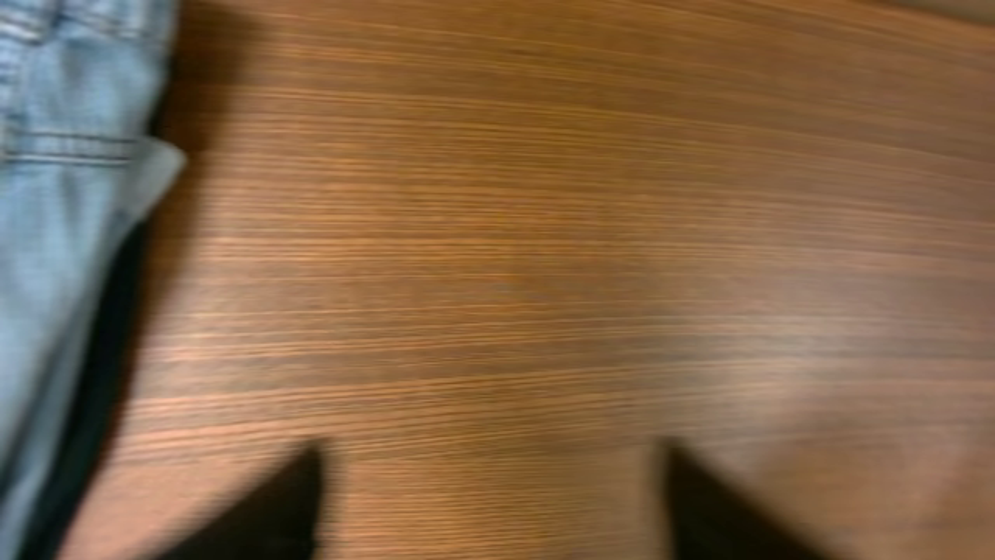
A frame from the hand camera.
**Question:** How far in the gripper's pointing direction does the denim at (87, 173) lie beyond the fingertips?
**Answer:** Roughly 102 millimetres.

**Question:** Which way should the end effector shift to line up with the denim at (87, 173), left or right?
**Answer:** Easy: left.

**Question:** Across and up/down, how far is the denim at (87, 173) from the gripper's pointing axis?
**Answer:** You'd move 143 millimetres to the left and 29 millimetres up.

